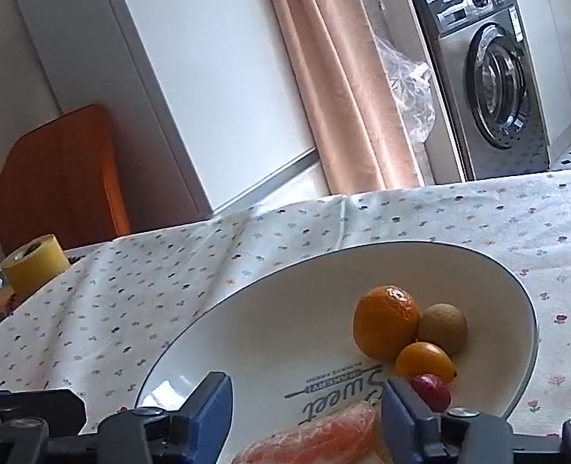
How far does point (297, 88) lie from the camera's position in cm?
128.2

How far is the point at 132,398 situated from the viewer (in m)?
0.360

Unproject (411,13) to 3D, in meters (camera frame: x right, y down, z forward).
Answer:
(0.356, -0.628, 1.508)

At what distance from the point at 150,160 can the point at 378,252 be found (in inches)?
36.58

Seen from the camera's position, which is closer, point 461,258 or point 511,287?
point 511,287

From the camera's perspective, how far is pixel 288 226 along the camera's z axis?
0.527 metres

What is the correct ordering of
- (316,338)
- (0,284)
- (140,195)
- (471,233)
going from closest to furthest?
(316,338) → (471,233) → (0,284) → (140,195)

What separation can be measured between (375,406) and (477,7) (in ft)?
5.794

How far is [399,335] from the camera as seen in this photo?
0.276m

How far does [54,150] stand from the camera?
50.07 inches

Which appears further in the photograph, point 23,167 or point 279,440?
point 23,167

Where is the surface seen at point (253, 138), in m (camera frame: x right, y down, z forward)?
(-0.070, -0.202, 1.209)

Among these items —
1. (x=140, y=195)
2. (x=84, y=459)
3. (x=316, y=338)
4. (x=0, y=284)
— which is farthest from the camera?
(x=140, y=195)

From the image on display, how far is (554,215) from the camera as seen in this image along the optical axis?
1.243 feet

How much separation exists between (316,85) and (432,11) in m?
0.558

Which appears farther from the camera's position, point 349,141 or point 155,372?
point 349,141

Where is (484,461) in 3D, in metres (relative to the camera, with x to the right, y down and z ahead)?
(0.030, 0.034, 0.076)

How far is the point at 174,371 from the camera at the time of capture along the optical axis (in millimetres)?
313

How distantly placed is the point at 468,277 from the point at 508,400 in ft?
0.345

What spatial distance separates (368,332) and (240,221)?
0.333 m

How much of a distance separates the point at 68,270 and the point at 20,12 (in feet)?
3.516

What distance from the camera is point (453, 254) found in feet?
1.017

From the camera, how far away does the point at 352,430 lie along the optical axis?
0.771ft
